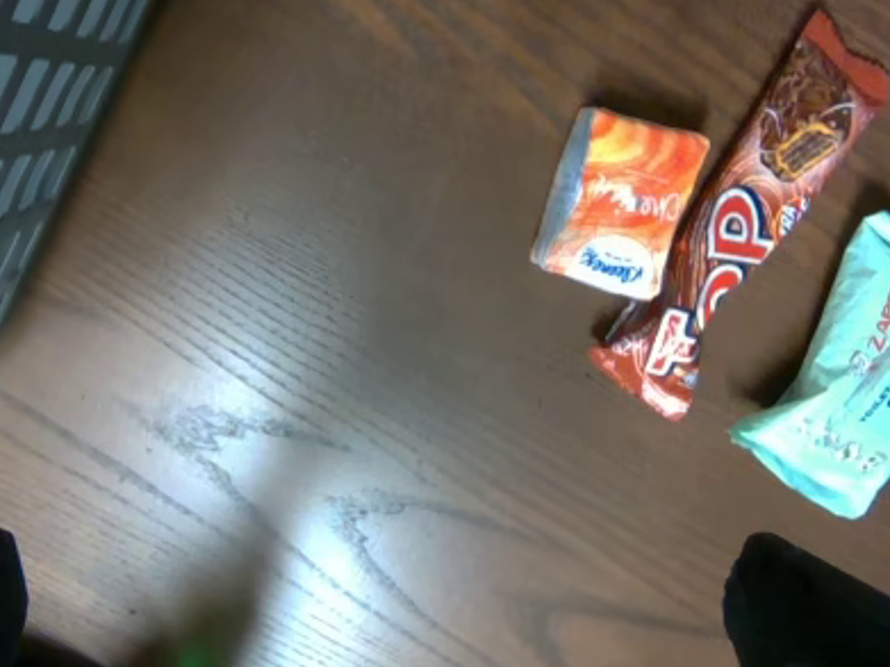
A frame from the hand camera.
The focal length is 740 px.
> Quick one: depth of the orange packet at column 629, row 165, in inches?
~12.1 inches
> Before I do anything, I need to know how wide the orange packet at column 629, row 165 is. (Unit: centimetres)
~5.4 centimetres
